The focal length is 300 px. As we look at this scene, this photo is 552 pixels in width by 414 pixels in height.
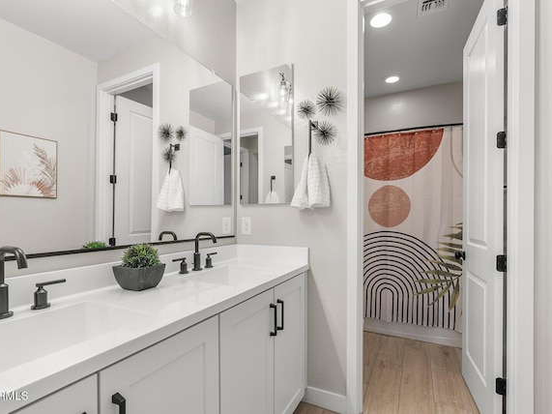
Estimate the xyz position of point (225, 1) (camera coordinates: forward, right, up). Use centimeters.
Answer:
(204, -34, 138)

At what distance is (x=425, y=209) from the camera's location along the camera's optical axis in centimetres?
299

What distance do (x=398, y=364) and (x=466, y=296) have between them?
80cm

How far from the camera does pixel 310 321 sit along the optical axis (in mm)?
1833

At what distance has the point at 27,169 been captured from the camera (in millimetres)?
1027

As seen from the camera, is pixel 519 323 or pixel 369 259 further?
pixel 369 259

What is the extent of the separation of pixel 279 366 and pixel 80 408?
3.26 feet

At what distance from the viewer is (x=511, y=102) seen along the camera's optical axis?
140cm

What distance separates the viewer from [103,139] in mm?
1266

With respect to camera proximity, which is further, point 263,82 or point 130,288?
point 263,82

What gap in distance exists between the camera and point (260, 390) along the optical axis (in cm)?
127

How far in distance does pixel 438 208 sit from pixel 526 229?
1.66 m

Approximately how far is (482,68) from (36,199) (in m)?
2.27

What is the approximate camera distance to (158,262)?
50.0 inches

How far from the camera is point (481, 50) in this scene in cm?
178

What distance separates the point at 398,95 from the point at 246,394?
344cm

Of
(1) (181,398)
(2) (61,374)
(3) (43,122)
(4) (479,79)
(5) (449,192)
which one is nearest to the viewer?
(2) (61,374)

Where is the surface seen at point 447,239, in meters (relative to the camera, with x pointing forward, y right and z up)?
(2.92, 1.62, -0.31)

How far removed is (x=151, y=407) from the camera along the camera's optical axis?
0.77 metres

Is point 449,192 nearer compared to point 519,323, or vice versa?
point 519,323

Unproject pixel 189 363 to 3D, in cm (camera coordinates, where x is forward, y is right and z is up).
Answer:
(90, -26, -46)

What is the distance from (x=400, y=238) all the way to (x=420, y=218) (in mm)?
268

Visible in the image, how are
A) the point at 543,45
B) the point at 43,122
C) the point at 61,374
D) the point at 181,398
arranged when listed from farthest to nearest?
the point at 543,45
the point at 43,122
the point at 181,398
the point at 61,374
